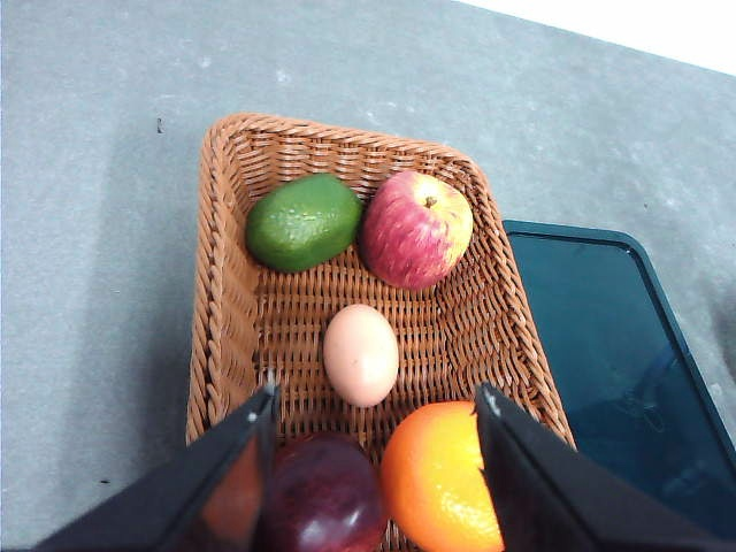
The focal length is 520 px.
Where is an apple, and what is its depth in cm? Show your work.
Pixel: (418, 224)
Edges: (389, 283), (440, 180)
Size in pixels = √((440 − 389)² + (283 − 180)²) = 115 px
Real size ≈ 7.6 cm
Depth = focal length × real size / size in pixels = 520 × 7.6 / 115 = 34.4 cm
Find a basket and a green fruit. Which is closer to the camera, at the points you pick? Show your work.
Basket: at (466, 332), depth ≈ 34.9 cm
Green fruit: at (305, 223), depth ≈ 30.8 cm
Compare the depths: 30.8 < 34.9
Closer to the camera: green fruit
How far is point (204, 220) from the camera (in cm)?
28.7
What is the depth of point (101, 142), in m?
0.368
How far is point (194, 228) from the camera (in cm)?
35.5
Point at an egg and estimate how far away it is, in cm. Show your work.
Pixel: (361, 347)
Edges: (361, 305), (361, 406)
Size in pixels = 406 − 305 = 101 px
Real size ≈ 5.8 cm
Depth = focal length × real size / size in pixels = 520 × 5.8 / 101 = 29.9 cm
